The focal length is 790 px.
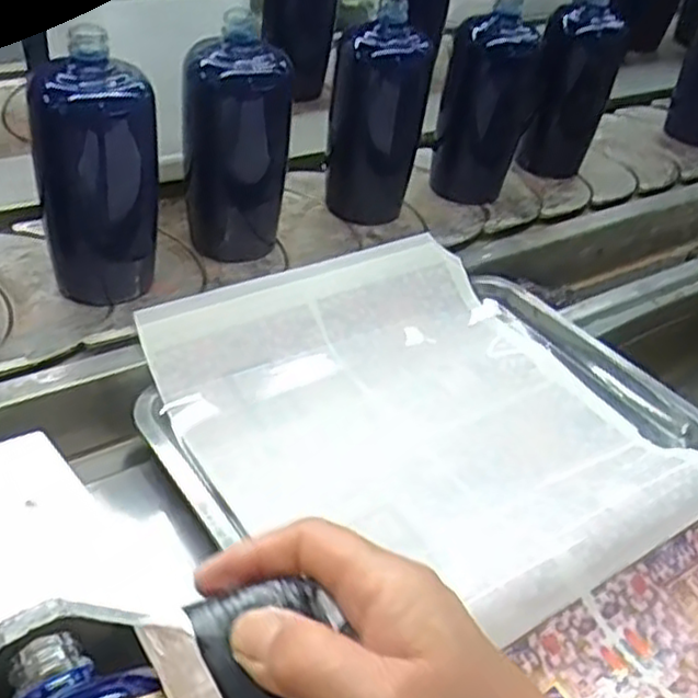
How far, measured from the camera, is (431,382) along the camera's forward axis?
0.593 metres

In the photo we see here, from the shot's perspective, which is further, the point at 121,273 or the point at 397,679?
the point at 121,273

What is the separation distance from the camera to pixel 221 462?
0.507 m

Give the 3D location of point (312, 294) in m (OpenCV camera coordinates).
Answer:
(-0.028, -0.042, 0.610)

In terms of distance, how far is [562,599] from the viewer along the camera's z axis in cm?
43.6

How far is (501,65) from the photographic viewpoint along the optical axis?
75.0 cm

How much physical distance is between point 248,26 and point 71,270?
223 mm

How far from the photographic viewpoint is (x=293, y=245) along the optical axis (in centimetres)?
70.4

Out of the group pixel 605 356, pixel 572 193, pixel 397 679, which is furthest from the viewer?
pixel 572 193

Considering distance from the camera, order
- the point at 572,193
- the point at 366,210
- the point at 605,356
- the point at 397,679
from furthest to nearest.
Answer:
the point at 572,193
the point at 366,210
the point at 605,356
the point at 397,679

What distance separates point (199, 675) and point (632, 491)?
0.338 meters

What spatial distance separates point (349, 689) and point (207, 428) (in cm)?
32.3

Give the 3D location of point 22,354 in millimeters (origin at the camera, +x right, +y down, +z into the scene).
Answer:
(-224, 4, 547)

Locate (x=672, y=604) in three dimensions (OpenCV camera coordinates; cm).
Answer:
(18.6, 14.7, 45.2)

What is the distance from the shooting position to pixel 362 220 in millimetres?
757

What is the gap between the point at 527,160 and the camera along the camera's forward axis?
898 millimetres

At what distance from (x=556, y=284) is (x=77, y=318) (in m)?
0.440

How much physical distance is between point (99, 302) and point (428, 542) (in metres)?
0.312

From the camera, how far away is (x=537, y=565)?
0.440 m

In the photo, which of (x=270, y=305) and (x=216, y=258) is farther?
(x=216, y=258)

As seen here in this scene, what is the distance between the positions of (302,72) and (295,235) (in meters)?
0.304

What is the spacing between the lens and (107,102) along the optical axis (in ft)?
1.759

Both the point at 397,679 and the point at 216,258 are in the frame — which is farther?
the point at 216,258
